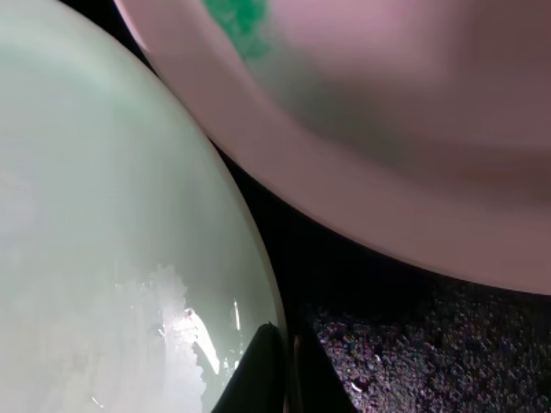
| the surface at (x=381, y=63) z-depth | 10.0cm |
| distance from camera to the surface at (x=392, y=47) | 9.9cm |
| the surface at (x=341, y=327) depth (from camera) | 11.9cm |
